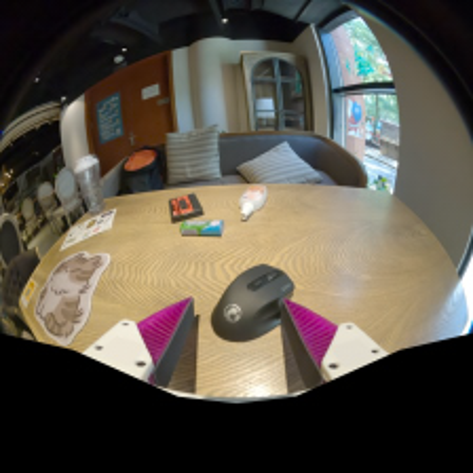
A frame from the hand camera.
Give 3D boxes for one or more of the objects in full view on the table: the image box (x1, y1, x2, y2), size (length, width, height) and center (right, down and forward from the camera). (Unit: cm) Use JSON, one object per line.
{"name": "black computer mouse", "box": [211, 264, 294, 342], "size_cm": [10.8, 6.4, 3.8], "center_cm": [2.3, 8.0, 20.7]}

